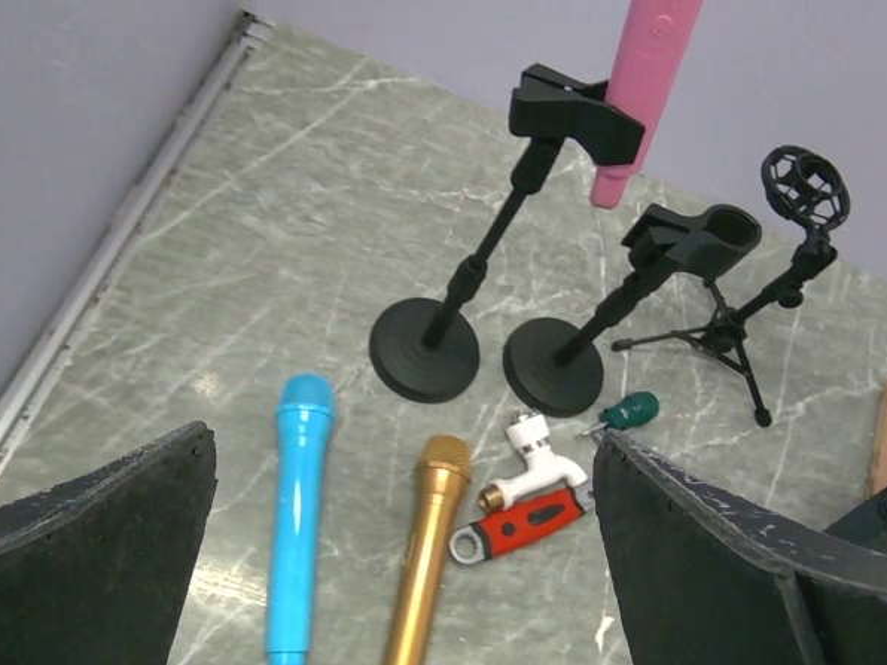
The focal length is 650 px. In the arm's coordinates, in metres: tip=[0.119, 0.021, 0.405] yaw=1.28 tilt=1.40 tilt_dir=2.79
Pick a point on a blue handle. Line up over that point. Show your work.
Blue handle: at (304, 415)
Going straight down, the gripper lands at: (257, 623)
Gap right in the picture ≈ 0.013 m
Gap up in the picture ≈ 0.153 m
Picture right, in the arm's axes = (cos(yaw), sin(yaw)) = (cos(1.28), sin(1.28)) = (0.287, 0.958)
Picture up, in the arm's axes = (-sin(yaw), cos(yaw)) = (-0.958, 0.287)
Move = gap right × picture right + gap up × picture up = 0.013 × (0.287, 0.958) + 0.153 × (-0.958, 0.287) = (-0.143, 0.056) m
Target = tip + move = (0.119, 0.021) + (-0.143, 0.056) = (-0.024, 0.077) m
Distance to move = √((-0.143)² + 0.056²) = 0.154 m
Lined up to begin with (within 0.02 m)? 0.154 ≥ 0.02, so no
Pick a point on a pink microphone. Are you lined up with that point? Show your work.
Pink microphone: at (645, 63)
Going straight down, the gripper lands at: (257, 623)
Gap right in the picture ≈ 0.129 m
Gap up in the picture ≈ 0.234 m
Picture right, in the arm's axes = (cos(yaw), sin(yaw)) = (cos(1.28), sin(1.28)) = (0.287, 0.958)
Picture up, in the arm's axes = (-sin(yaw), cos(yaw)) = (-0.958, 0.287)
Move = gap right × picture right + gap up × picture up = 0.129 × (0.287, 0.958) + 0.234 × (-0.958, 0.287) = (-0.187, 0.191) m
Target = tip + move = (0.119, 0.021) + (-0.187, 0.191) = (-0.068, 0.212) m
Distance to move = √((-0.187)² + 0.191²) = 0.267 m
Lined up (within 0.02 m)? 0.267 ≥ 0.02, so no
